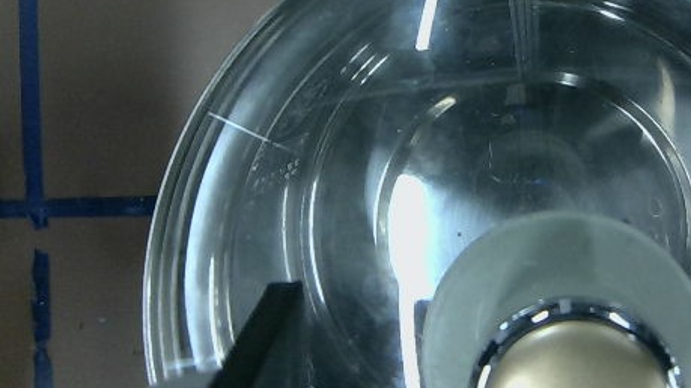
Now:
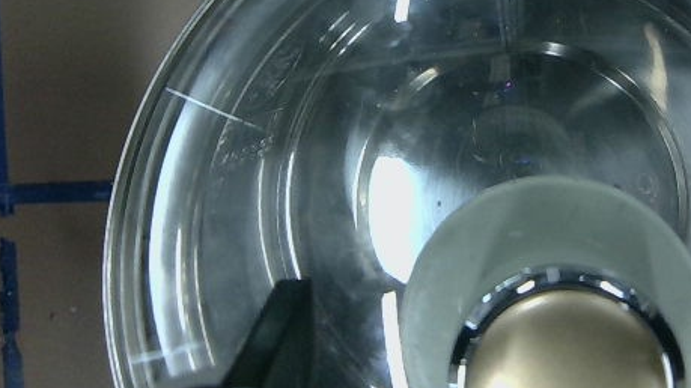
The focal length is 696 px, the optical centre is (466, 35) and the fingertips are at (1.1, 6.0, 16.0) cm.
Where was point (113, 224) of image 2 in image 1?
[154, 245]
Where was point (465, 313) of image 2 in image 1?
[483, 339]
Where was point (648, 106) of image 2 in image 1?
[658, 134]
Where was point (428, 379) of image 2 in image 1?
out of view
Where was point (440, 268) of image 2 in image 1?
[459, 295]
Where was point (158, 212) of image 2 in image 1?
[195, 235]
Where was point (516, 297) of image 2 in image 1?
[531, 326]
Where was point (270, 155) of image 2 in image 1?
[295, 178]
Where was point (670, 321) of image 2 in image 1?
[673, 350]
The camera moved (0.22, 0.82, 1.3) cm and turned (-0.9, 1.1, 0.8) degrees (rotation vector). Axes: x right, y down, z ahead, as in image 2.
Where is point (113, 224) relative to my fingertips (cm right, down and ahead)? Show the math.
Same point in image 1: (154, 245)
Lens distortion: small
Without the rotation = (154, 245) rotated by (0.9, -1.1, -0.8) degrees = (142, 239)
Shift in x = 142 - 113 = 29 px
Pixels from centre = 142 - 466 = -324 px
Depth = (focal length * move right - pixels from centre * move ahead) / shift = (696 * 0.22 - (-324) * 1.3) / 29 = (153.12 - (-421.2)) / 29 = 574.32 / 29 = 19.8 cm
Right of the camera = (x - centre x) * depth / focal length = (113 - 466) * 19.8 / 696 = -10.0 cm
Down from the camera = (y - centre y) * depth / focal length = (224 - 35) * 19.8 / 696 = 5.4 cm
From the fingertips = (right, down, depth) - fingertips = (-10.0, 5.4, 19.8) - (1.1, 6.0, 16.0) = (-11.1, -0.6, 3.8) cm
If I closed now, would that point be between the fingertips? no
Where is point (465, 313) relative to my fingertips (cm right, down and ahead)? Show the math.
Same point in image 1: (483, 339)
Lens distortion: small
Without the rotation = (483, 339) rotated by (0.9, -1.1, -0.8) degrees = (474, 326)
Shift in y = 326 - 313 = 13 px
Pixels from centre = 326 - 35 = 291 px
Depth = (focal length * move down - pixels from centre * move ahead) / shift = (696 * 0.82 - 291 * 1.3) / 13 = (570.72 - 378.3) / 13 = 192.42 / 13 = 14.8 cm
Right of the camera = (x - centre x) * depth / focal length = (465 - 466) * 14.8 / 696 = 0.0 cm
Down from the camera = (y - centre y) * depth / focal length = (313 - 35) * 14.8 / 696 = 5.9 cm
From the fingertips = (right, down, depth) - fingertips = (0.0, 5.9, 14.8) - (1.1, 6.0, 16.0) = (-1.1, -0.1, -1.2) cm
If I closed now, would that point be between the fingertips? yes
